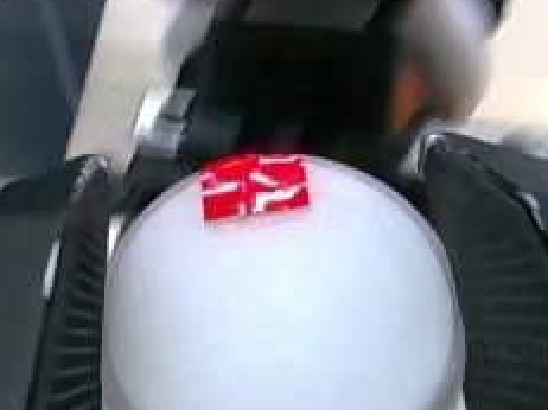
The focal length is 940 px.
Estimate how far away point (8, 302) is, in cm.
7.0
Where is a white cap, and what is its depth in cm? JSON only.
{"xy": [283, 330], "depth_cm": 8.5}
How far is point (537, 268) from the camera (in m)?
0.074
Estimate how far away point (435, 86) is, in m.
0.164
